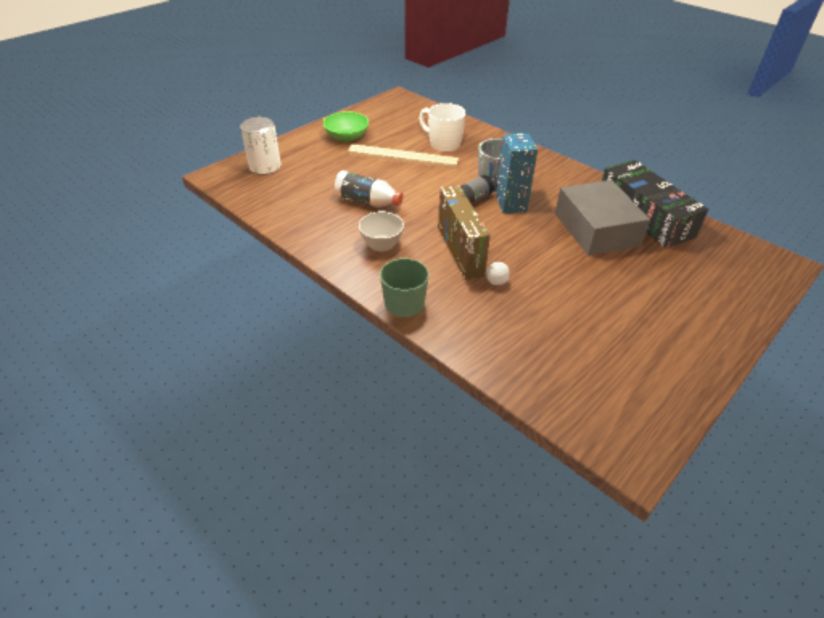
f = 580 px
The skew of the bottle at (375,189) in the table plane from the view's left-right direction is 24 deg.
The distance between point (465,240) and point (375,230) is 22 centimeters.
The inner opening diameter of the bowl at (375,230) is 9 centimeters.
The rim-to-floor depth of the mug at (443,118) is 8 centimeters.
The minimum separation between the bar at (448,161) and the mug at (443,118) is 4 centimeters.
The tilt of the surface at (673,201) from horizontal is 0 deg.
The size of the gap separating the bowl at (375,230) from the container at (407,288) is 9 centimeters.
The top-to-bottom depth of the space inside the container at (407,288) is 6 centimeters.
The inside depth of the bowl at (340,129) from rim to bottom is 3 centimeters.
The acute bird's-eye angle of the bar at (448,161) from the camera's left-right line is 14 deg.
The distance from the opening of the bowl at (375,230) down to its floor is 4 centimeters.
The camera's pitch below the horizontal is 44 deg.
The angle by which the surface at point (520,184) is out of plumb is 0 deg.
